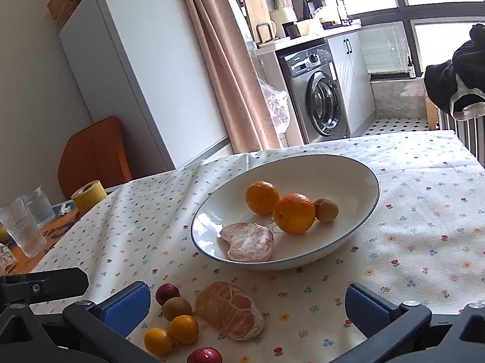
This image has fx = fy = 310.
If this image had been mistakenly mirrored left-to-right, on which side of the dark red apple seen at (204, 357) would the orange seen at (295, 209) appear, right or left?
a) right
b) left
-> b) left
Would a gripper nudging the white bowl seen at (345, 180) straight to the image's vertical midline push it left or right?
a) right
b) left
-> b) left
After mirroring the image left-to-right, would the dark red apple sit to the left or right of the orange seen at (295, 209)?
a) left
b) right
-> b) right
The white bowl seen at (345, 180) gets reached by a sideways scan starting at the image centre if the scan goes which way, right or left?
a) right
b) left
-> a) right
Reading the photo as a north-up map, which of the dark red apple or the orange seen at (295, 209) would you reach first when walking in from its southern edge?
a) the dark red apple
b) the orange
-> a) the dark red apple
